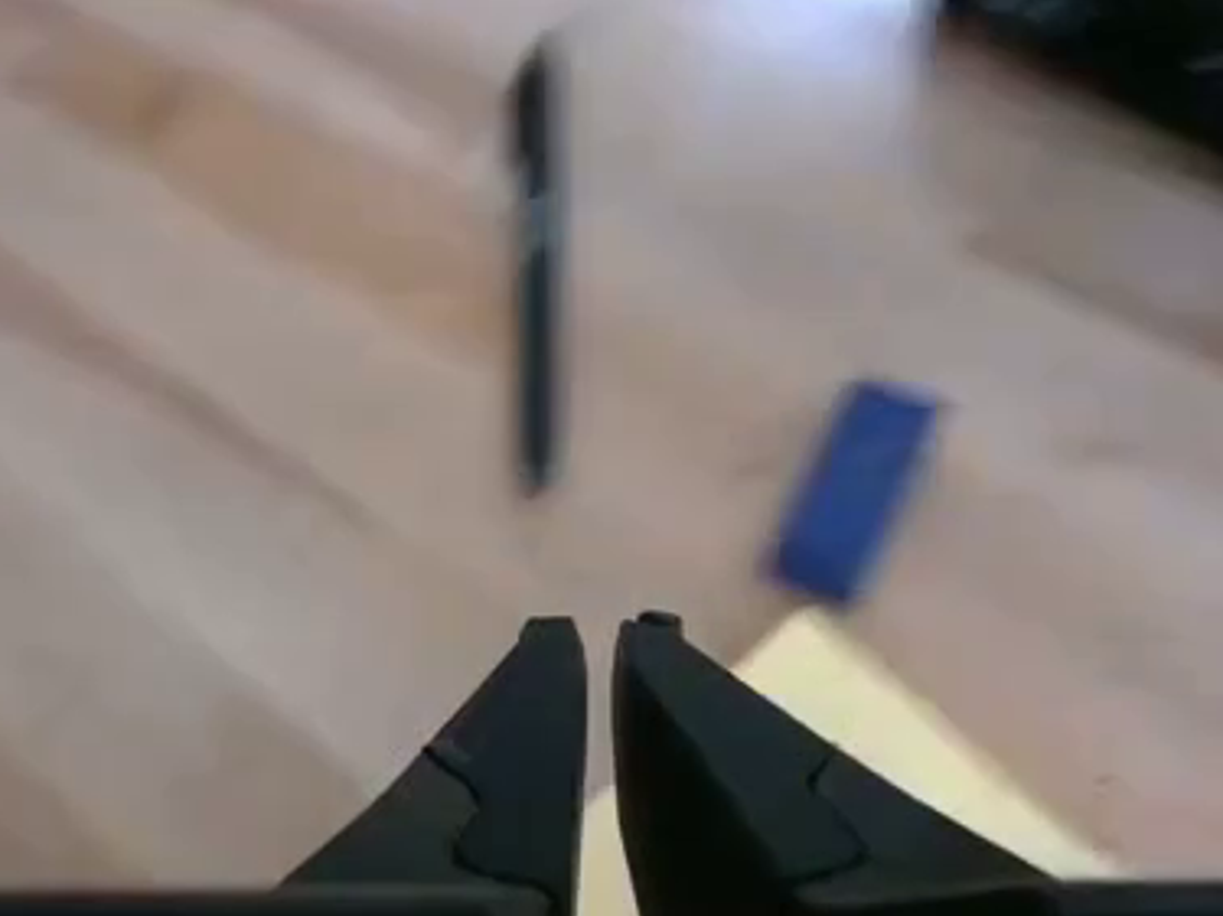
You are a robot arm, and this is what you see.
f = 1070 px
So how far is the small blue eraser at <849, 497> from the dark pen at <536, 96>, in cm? 15.0 cm
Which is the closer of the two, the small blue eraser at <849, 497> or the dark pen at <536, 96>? the small blue eraser
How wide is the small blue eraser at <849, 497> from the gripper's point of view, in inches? 0.8 in
